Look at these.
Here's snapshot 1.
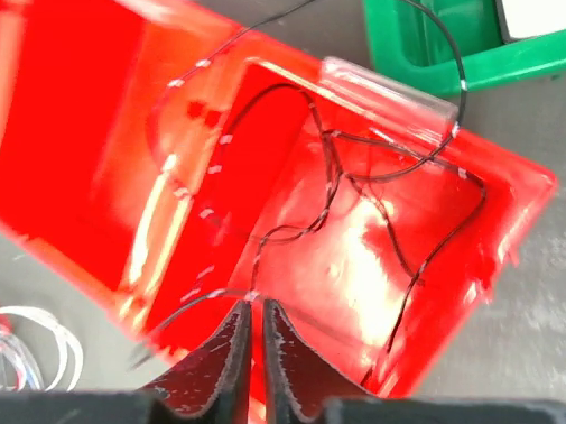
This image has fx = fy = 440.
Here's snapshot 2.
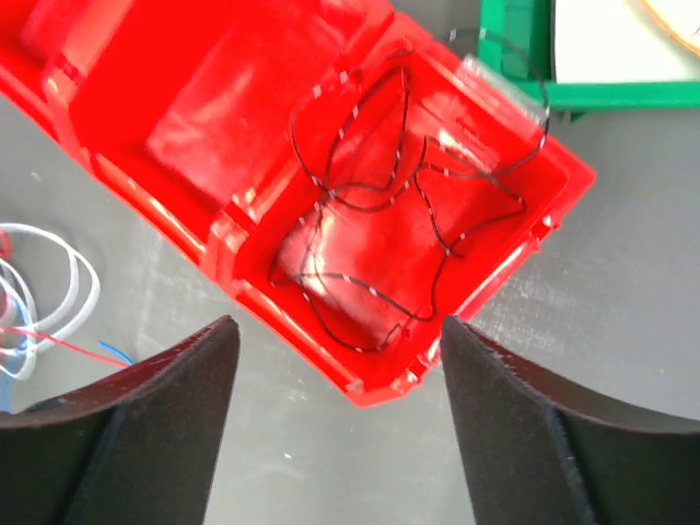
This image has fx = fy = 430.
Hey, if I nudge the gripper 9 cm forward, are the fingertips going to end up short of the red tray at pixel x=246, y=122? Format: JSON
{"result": true}
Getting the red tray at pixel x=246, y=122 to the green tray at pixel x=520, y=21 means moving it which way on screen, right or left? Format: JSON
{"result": "right"}
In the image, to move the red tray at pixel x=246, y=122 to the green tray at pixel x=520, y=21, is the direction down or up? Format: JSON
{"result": "up"}
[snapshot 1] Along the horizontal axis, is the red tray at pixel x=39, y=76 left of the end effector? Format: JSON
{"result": true}
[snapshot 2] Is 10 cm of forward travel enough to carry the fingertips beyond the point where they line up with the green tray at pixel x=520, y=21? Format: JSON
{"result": false}
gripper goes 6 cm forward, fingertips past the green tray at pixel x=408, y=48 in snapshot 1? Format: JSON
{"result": false}
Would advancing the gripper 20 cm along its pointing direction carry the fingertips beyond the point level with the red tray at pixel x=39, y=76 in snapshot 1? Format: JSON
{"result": true}
